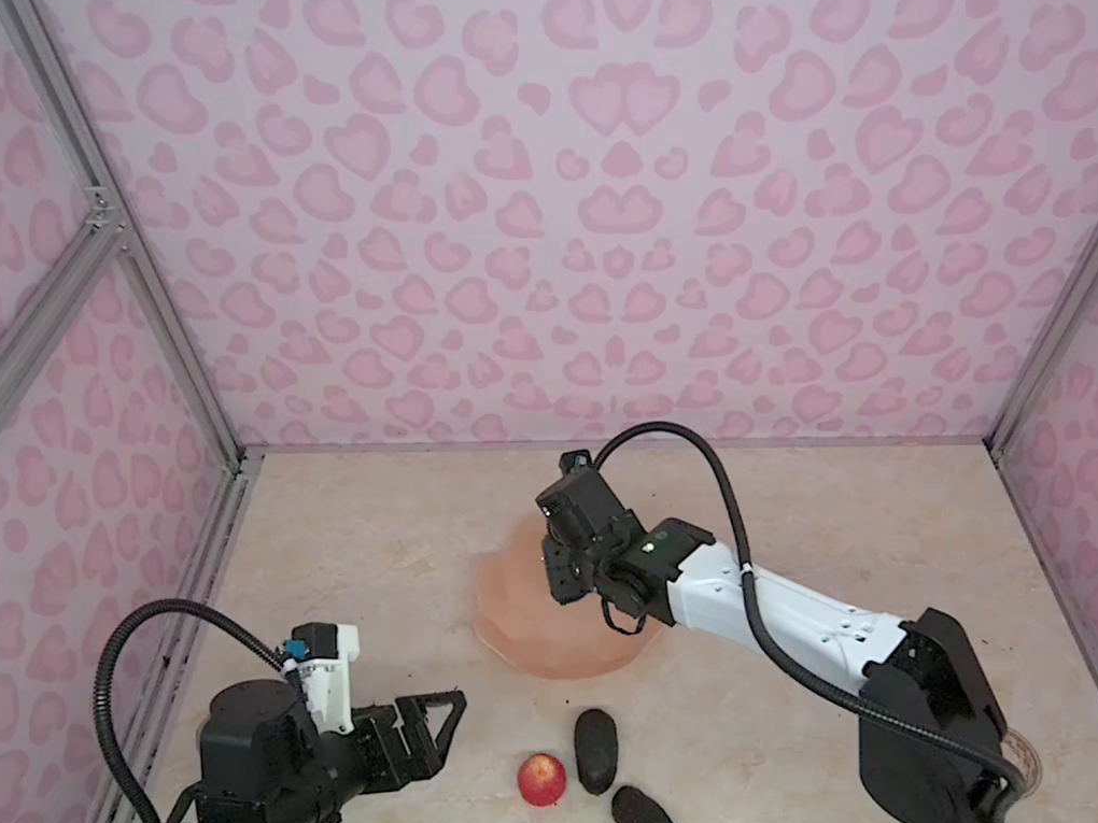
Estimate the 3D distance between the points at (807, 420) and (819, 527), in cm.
19.6
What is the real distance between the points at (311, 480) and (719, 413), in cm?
62.2
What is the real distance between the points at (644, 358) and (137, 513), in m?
0.709
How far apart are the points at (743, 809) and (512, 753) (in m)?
0.264
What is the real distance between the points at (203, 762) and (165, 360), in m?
0.748
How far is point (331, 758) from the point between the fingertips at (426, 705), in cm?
13.0
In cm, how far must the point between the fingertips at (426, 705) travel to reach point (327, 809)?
14.9
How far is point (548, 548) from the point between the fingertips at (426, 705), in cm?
19.9
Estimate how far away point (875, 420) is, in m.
1.237
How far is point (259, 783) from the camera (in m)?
0.541
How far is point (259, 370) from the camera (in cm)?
116.3
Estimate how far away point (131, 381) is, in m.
1.027
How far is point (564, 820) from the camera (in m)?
0.876
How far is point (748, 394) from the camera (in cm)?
120.3
